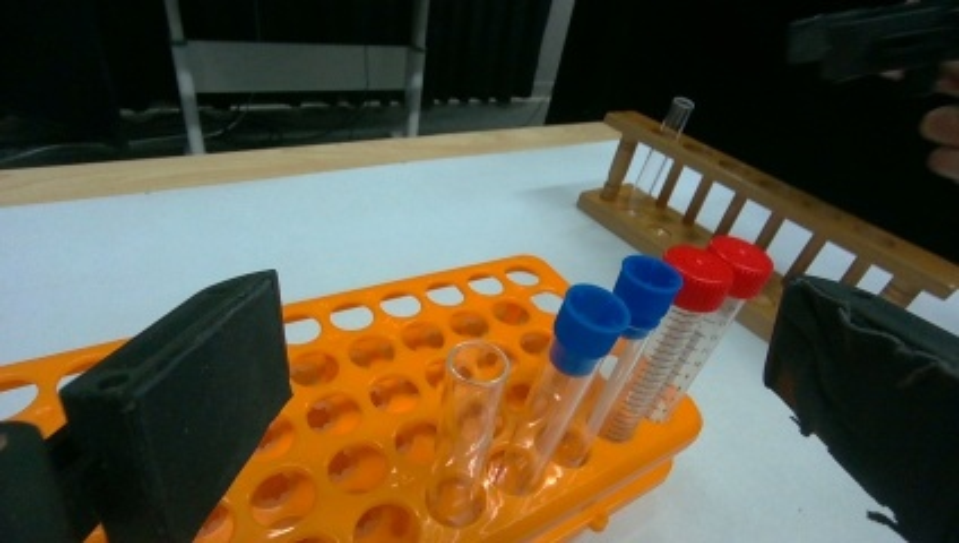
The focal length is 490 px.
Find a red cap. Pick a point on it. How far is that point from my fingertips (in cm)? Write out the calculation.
Where the fingertips would meet: at (521, 305), depth ≈ 11.4 cm
Red cap: at (749, 263), depth ≈ 15.1 cm
Forward = object depth − fingertip depth = 15.1 − 11.4 = 3.7 cm
Right of the fingertips ≈ 7.4 cm
Down from the fingertips ≈ -1.0 cm
Distance = √(forward² + right² + down²) = √(3.7² + 7.4² + (-1.0)²) = 8.3 cm
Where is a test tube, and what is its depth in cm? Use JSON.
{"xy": [591, 322], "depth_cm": 11.9}
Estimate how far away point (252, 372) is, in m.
0.077
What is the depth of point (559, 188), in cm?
45.9
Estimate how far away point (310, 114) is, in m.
2.081
